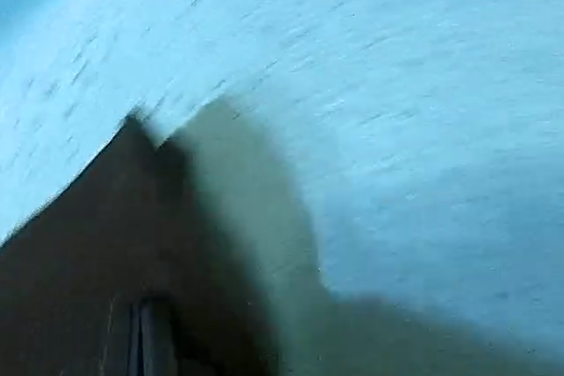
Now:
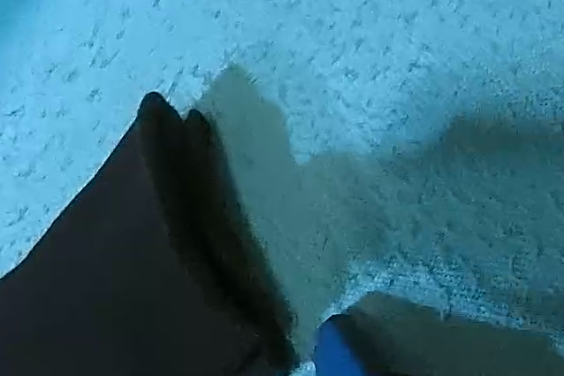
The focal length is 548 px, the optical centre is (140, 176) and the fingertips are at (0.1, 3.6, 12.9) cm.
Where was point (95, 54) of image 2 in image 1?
[78, 73]
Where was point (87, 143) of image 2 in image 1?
[54, 160]
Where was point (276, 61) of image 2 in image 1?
[266, 96]
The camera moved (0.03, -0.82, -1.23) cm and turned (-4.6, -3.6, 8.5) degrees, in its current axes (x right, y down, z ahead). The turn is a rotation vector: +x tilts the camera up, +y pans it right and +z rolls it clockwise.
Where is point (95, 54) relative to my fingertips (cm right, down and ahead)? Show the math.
Same point in image 1: (78, 73)
Lens distortion: too large to triangulate
Depth by eye ≈ 35.8 cm
Right of the camera = (x - centre x) · depth / focal length = (95 - 140) · 35.8 / 548 = -2.9 cm
Down from the camera = (y - centre y) · depth / focal length = (54 - 176) · 35.8 / 548 = -8.0 cm
From the fingertips = (right, down, depth) - fingertips = (-2.9, -8.0, 35.8) - (0.1, 3.6, 12.9) = (-3.0, -11.6, 22.9) cm
Would the fingertips close on that exact spot? no
